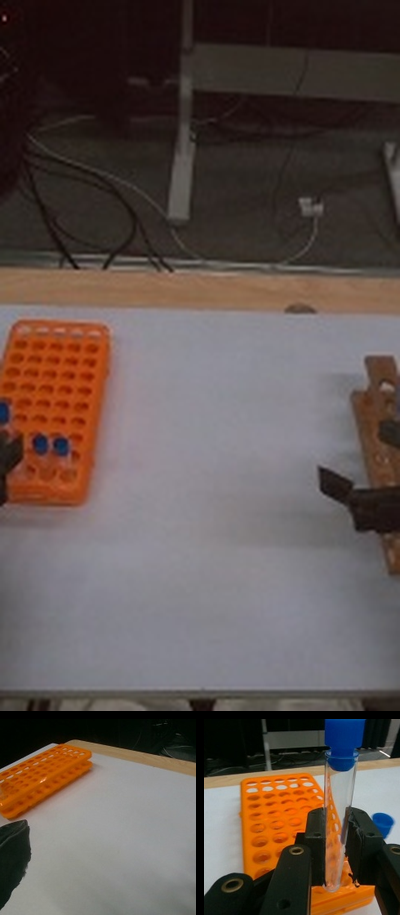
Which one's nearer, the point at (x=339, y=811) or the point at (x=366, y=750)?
the point at (x=339, y=811)
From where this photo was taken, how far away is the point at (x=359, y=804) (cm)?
34.3 centimeters
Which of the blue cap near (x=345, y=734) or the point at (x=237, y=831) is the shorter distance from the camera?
the blue cap near (x=345, y=734)
